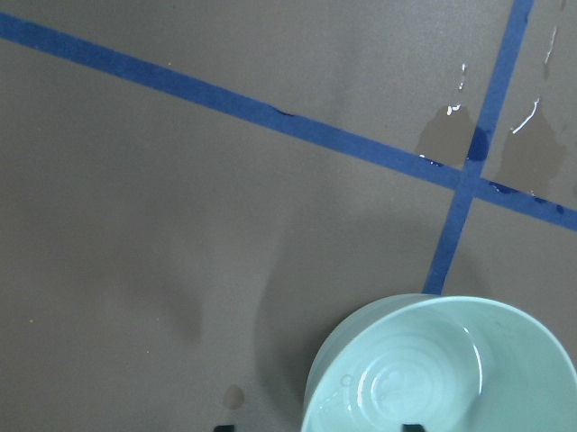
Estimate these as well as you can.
Estimate how far from the lens the spot at pixel (352, 22) is.
A) 12.8 centimetres B) 8.8 centimetres C) 27.3 centimetres D) 18.7 centimetres
D)
Camera distance of the spot at pixel (221, 128)?
A) 29.3 centimetres B) 18.5 centimetres
B)
Can you measure the spot at pixel (352, 22) to the spot at pixel (221, 128)?
A) 7.6 centimetres B) 12.1 centimetres C) 19.5 centimetres D) 31.3 centimetres
A)
How far from the spot at pixel (16, 335) is the spot at pixel (480, 363)?
A) 12.5 centimetres B) 21.3 centimetres
B)
If you measured from the camera, would the spot at pixel (531, 238) or the spot at pixel (139, 25) be closer?
A) the spot at pixel (139, 25) B) the spot at pixel (531, 238)
A)
If I'm looking through this camera, how far away is the spot at pixel (215, 330)?
A) 38.8 centimetres B) 77.8 centimetres C) 19.4 centimetres D) 9.7 centimetres
C)
